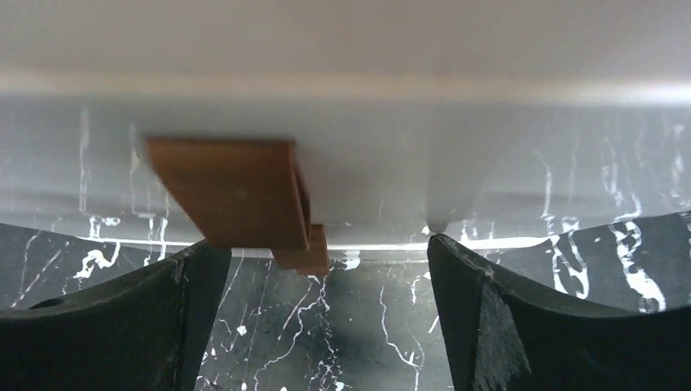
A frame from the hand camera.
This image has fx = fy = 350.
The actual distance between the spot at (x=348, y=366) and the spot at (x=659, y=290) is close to 233 millimetres.
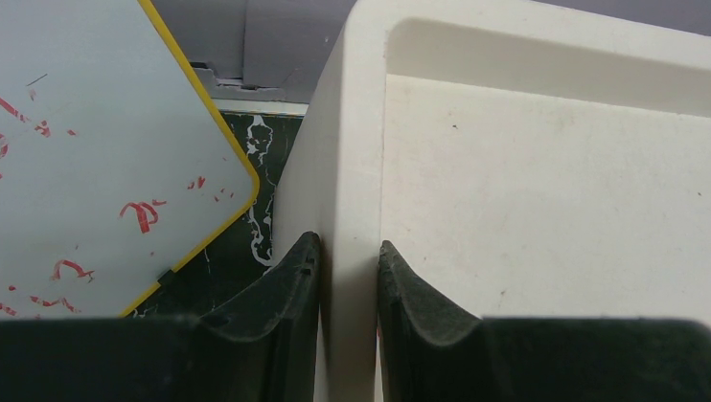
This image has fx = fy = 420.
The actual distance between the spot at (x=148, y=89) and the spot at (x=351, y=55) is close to 175 millimetres.
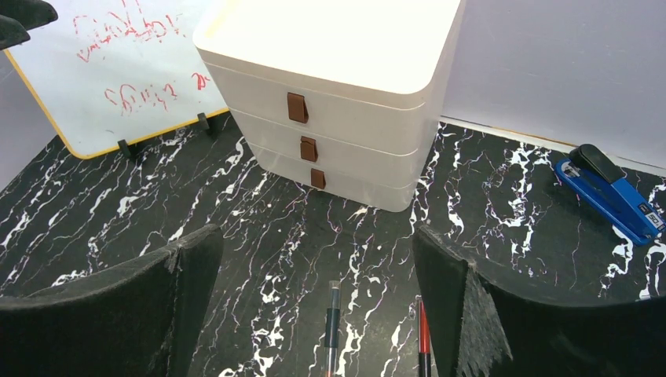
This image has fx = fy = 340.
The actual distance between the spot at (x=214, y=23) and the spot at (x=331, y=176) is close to 244 millimetres.
